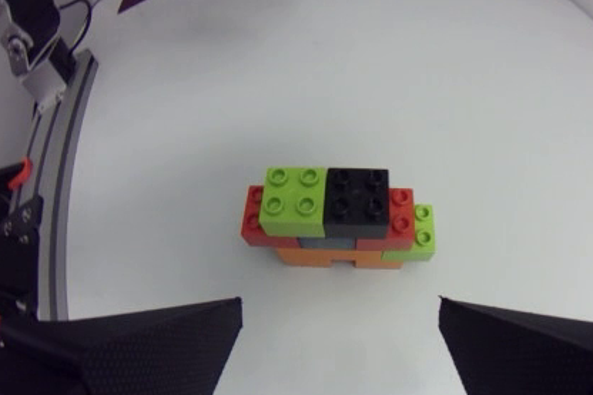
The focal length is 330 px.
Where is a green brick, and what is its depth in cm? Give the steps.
Position in the image: (295, 183)
Edges: (291, 235), (293, 167)
Span in the image = sqrt((293 - 291)^2 + (235 - 167)^2) = 68 px
Real span ≈ 3.5 cm
Distance from the camera = focal length * real span / span in the image = 330 * 3.5 / 68 = 17.0 cm
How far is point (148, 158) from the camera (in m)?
0.27
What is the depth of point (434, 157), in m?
0.26
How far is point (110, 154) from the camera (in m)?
0.27
